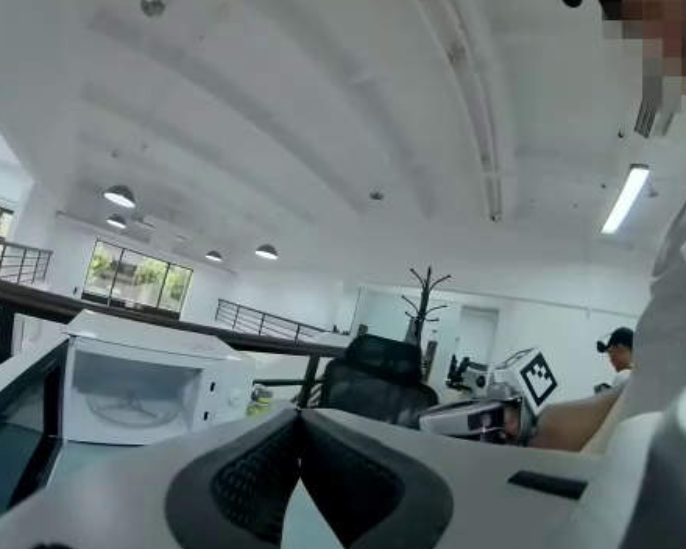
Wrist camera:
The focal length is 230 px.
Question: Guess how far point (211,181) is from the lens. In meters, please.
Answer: 4.269 m.

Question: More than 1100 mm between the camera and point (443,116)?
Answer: Yes.

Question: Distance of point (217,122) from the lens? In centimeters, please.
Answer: 291.5 cm.

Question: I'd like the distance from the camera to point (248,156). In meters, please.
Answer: 3.678 m.

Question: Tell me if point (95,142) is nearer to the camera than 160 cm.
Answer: No.

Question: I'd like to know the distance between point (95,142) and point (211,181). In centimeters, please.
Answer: 250.4 cm.

